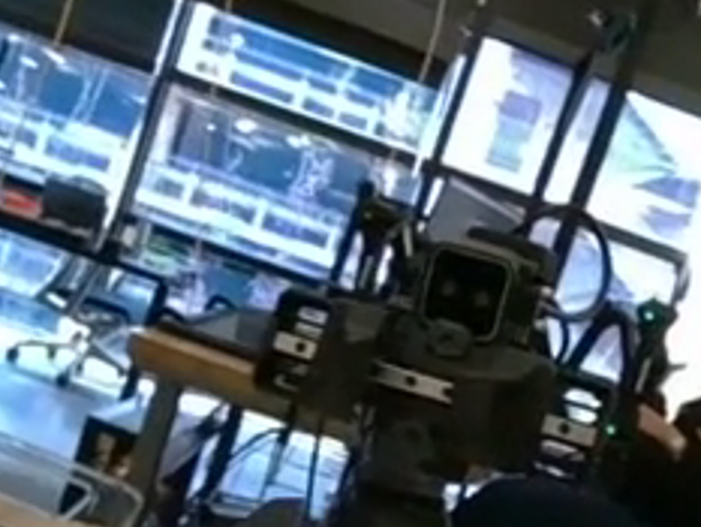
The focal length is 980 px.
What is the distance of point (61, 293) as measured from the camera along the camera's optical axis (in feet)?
13.239

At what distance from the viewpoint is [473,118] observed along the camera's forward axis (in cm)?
462.8

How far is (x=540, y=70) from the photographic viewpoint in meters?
4.643

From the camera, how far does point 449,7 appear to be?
4.599m

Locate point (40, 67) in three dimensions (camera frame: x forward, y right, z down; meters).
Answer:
(4.484, -1.344, -0.840)

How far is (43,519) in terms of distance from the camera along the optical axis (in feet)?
2.500

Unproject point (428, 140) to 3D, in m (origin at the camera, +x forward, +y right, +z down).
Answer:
(4.593, 0.370, -0.561)

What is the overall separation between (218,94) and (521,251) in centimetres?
415.0

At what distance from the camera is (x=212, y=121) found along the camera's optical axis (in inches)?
179.03

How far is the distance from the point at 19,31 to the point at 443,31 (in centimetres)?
187.8

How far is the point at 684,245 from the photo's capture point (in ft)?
15.669

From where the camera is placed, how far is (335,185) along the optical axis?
178.62 inches

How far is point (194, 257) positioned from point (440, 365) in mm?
4072

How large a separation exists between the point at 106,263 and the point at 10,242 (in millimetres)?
384

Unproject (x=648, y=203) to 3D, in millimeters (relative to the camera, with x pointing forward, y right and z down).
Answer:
(4807, 1485, -295)

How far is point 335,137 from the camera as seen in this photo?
4.574 metres
